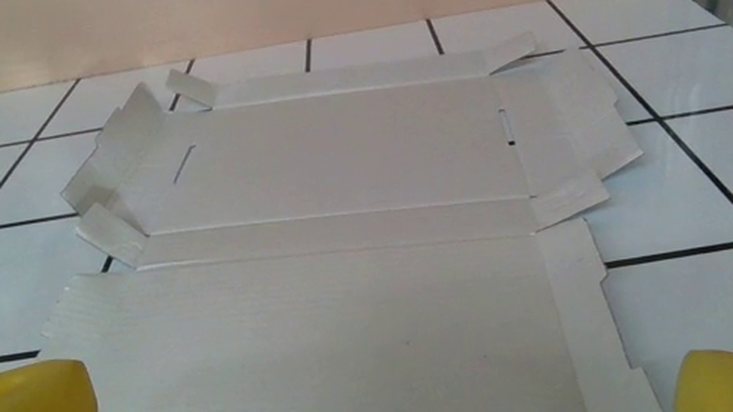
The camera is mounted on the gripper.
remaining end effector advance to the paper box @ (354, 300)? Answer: 13.4 centimeters
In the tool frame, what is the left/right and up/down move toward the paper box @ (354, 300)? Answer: left 0.8 centimeters and down 9.0 centimeters
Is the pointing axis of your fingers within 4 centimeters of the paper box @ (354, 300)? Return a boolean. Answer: false
